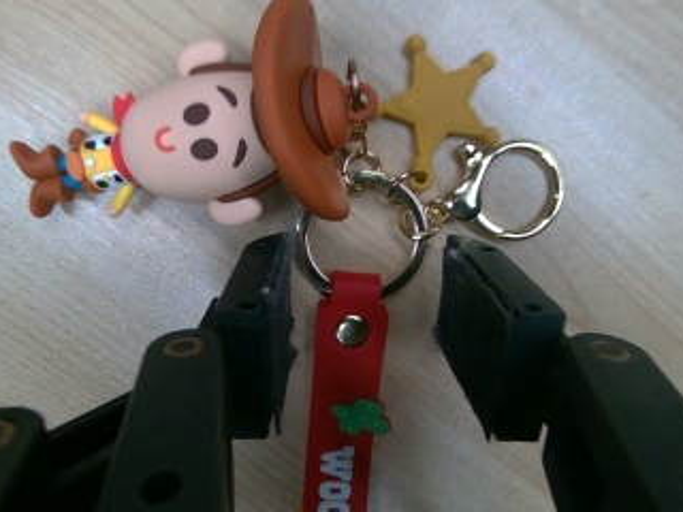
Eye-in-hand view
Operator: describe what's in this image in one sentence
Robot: A black two-finger gripper is open over a keychain with a cartoon cowboy figure, a gold star charm and a red strap, lying on a light wood-grain surface.
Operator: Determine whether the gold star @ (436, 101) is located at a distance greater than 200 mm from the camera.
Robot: No
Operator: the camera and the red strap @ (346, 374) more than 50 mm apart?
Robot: Yes
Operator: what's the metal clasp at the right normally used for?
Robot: clipping onto keys or a bag
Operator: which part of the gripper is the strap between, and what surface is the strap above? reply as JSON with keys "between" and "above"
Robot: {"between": "the two black gripper fingers", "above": "a light wood-grain surface"}
